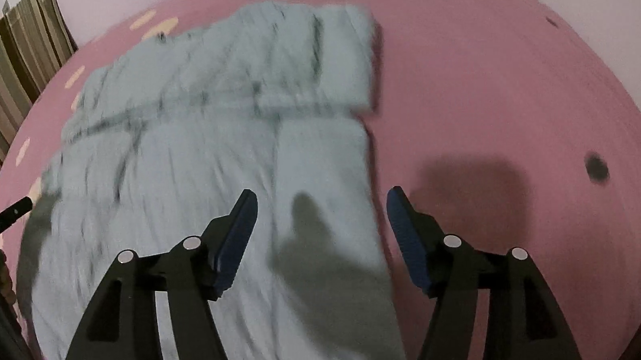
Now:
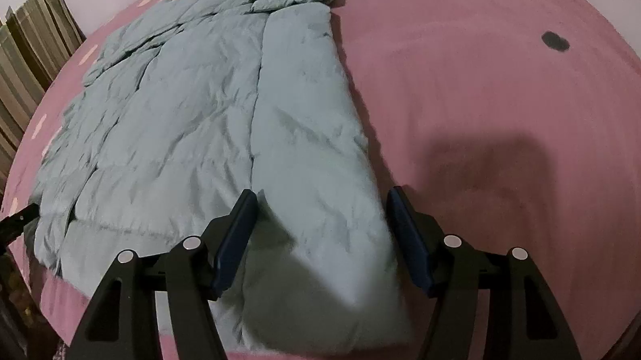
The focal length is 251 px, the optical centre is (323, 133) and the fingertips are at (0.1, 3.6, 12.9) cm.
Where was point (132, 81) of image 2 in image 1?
[110, 182]
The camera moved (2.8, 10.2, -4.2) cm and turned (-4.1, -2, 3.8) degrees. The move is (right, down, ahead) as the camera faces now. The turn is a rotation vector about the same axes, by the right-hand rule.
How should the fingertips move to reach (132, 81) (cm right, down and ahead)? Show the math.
Same point in image 1: (110, 182)
Lens distortion: too large to triangulate
Depth by eye ~ 20.9 cm
Right of the camera ~ -20.8 cm
Down from the camera ~ -5.6 cm
Offset = (right, down, depth) - fingertips = (-20.8, -5.6, 20.9) - (0.1, 3.6, 12.9) = (-20.9, -9.2, 8.0) cm
Between the fingers? no
